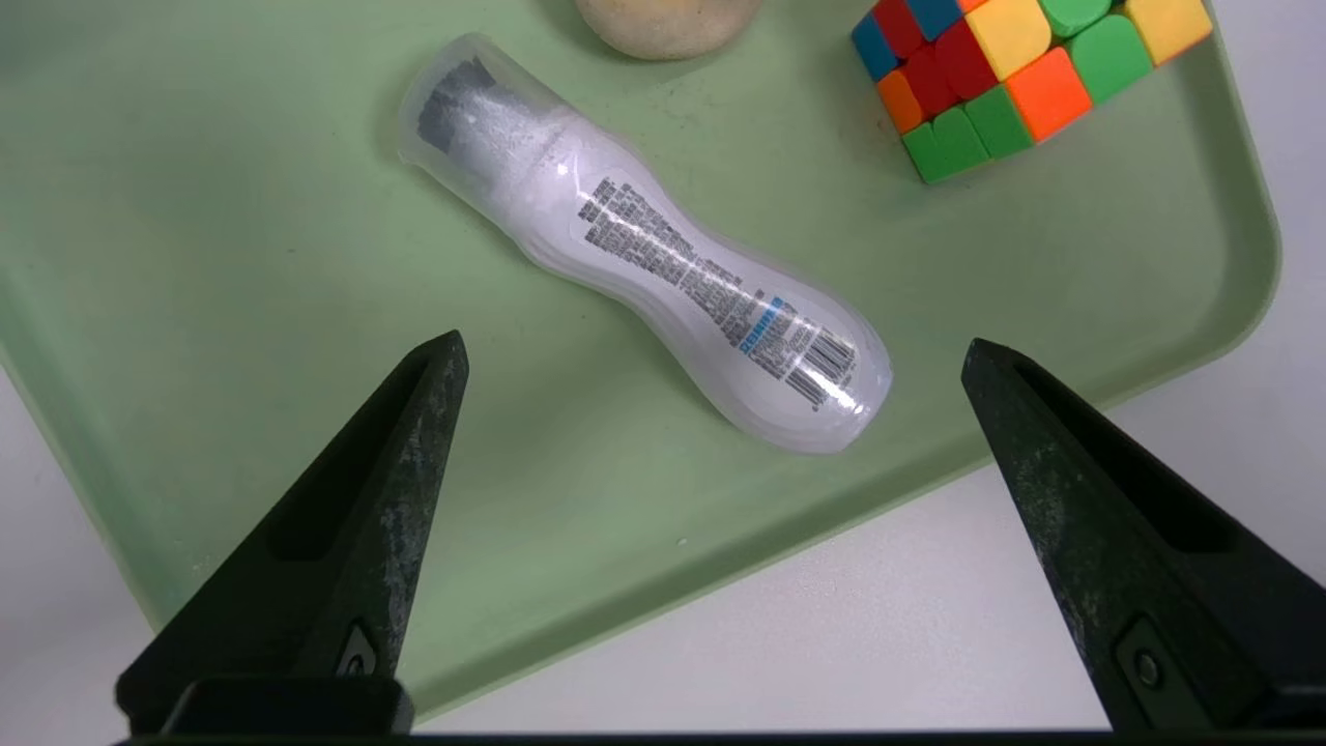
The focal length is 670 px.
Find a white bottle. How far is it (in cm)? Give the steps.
Position in the image: (780, 353)
Edge pixels: (412, 85), (868, 421)
Span in pixels = √((868 − 412)² + (421 − 85)²) = 566 px
Real span ≈ 15.2 cm
Distance from the camera = focal length × real span / span in pixels = 670 × 15.2 / 566 = 18.0 cm
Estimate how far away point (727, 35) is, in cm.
19.8
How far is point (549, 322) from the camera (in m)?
0.214
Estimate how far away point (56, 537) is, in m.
0.209
